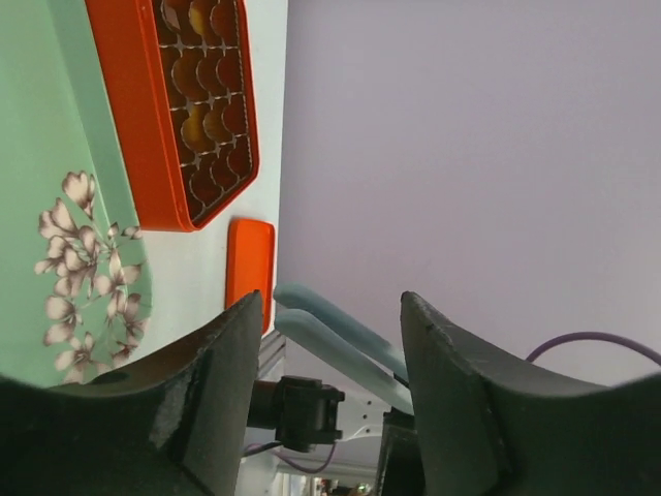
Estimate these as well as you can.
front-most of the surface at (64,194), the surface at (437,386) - the surface at (437,386)
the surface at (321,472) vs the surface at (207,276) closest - the surface at (207,276)
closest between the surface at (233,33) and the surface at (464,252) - the surface at (233,33)
